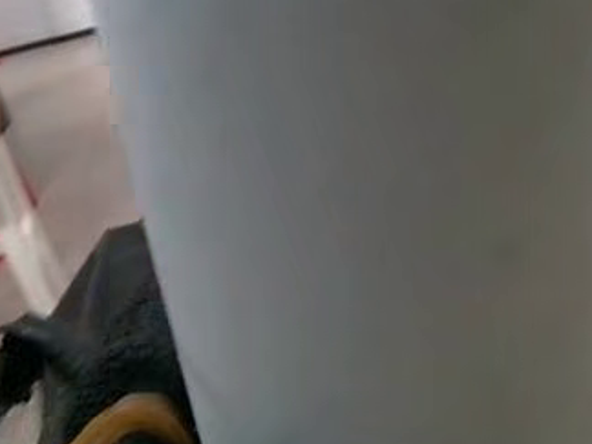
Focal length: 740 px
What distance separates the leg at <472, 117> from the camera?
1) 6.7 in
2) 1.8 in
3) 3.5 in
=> 2
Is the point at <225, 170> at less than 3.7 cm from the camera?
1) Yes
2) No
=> 2
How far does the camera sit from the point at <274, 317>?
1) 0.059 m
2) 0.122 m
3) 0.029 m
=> 1
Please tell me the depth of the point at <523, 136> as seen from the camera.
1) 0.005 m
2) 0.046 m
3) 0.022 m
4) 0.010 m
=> 2
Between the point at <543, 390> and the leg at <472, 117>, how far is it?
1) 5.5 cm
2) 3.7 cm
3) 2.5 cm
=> 3
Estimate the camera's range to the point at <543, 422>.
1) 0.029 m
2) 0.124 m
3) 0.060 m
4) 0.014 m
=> 3
